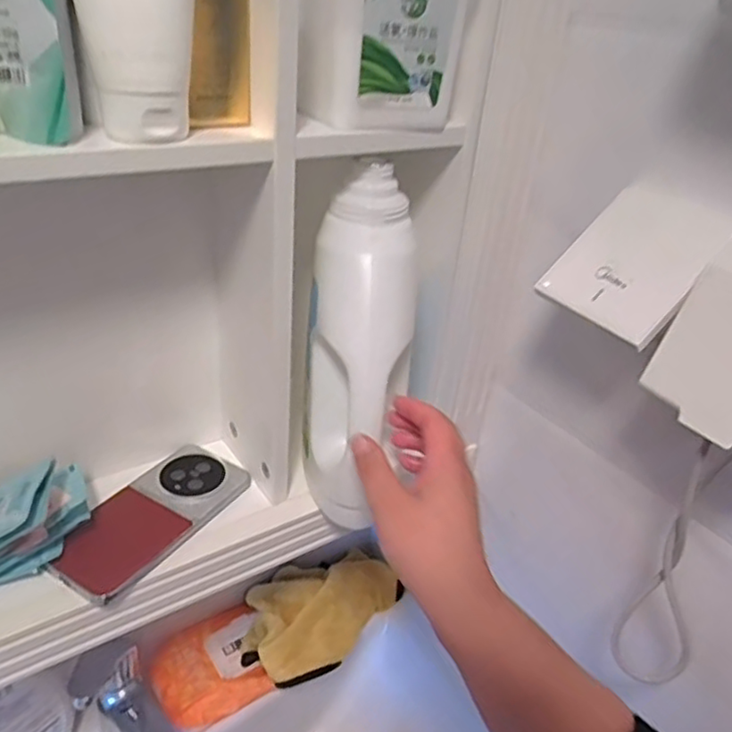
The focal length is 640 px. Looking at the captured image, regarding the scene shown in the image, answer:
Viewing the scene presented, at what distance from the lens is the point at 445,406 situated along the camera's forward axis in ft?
1.98

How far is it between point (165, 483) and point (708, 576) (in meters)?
0.44

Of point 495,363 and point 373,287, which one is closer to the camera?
point 373,287

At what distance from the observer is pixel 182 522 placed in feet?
1.69

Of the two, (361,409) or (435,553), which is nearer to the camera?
(435,553)

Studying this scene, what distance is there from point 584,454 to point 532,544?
0.13 metres

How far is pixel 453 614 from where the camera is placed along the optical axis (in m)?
0.38

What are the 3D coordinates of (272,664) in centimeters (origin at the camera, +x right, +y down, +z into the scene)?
(-10.2, 32.7, 69.8)

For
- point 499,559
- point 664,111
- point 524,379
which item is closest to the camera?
point 664,111

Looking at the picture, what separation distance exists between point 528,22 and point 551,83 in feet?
0.15

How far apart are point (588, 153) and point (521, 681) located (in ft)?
1.18

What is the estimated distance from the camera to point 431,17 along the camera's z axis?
0.42 m

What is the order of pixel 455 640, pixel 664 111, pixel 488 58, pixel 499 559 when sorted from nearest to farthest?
pixel 455 640 → pixel 664 111 → pixel 488 58 → pixel 499 559

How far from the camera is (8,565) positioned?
460mm

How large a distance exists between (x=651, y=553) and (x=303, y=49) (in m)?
0.45

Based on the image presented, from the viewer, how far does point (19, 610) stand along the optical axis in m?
0.49

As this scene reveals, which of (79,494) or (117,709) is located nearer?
(79,494)

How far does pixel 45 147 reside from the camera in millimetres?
340

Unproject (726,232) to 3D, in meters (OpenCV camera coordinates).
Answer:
(0.234, -0.087, 0.415)

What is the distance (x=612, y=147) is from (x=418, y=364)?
0.799 feet

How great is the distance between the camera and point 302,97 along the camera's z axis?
450 mm

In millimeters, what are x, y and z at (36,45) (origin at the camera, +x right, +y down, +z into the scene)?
(-165, -160, 318)

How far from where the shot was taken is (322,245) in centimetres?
48.6
